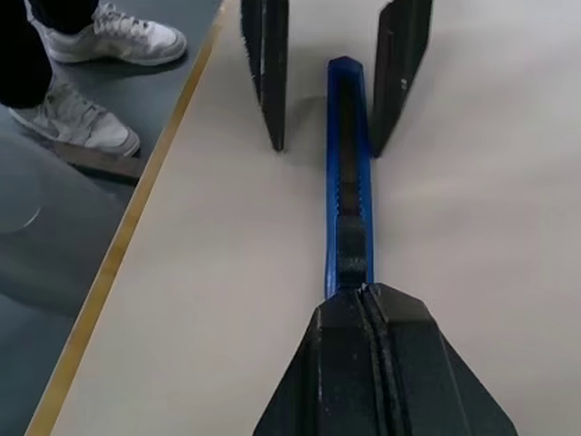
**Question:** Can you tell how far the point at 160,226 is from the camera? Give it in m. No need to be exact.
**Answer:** Depth: 0.17 meters.

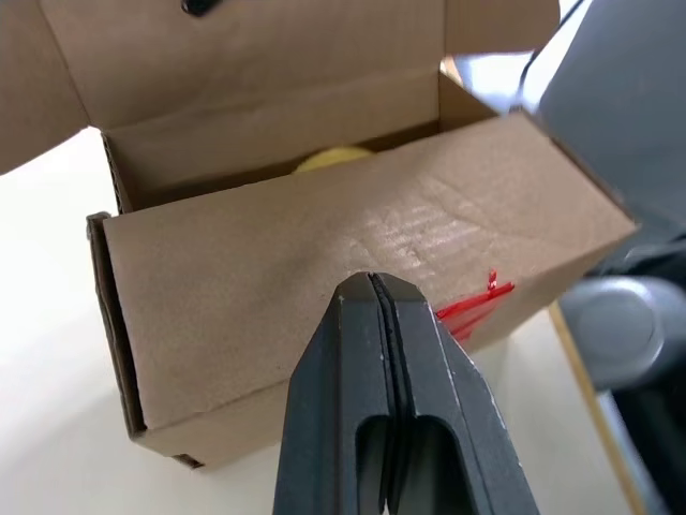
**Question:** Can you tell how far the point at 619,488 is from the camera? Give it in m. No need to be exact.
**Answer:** Depth: 0.19 meters.

